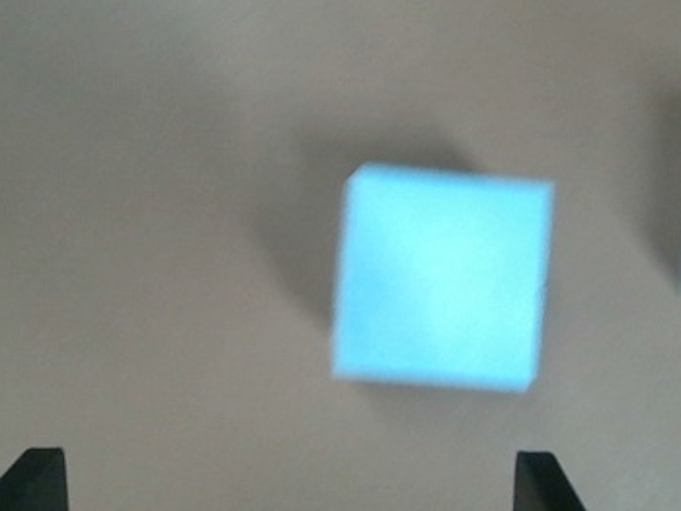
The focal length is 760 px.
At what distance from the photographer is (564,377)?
289 millimetres

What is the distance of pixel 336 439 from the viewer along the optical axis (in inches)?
11.33

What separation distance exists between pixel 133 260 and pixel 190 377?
0.05 meters

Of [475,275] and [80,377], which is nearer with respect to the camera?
[475,275]

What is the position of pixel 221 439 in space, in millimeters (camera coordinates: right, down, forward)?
(-44, 68, 287)

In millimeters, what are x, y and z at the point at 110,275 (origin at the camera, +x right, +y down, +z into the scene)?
(-86, 7, 282)

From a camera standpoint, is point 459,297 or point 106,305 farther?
point 106,305

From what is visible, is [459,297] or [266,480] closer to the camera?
[459,297]

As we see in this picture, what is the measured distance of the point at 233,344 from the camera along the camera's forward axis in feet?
0.93

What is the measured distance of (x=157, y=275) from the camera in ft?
0.93

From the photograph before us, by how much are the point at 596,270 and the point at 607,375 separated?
0.04m

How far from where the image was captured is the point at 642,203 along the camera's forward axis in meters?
0.28

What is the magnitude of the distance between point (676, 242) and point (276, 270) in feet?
0.50

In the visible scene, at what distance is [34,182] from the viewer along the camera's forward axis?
11.00 inches

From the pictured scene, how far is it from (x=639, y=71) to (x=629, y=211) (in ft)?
0.17

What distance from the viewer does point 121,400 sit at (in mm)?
285

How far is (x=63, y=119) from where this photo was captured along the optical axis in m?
0.28
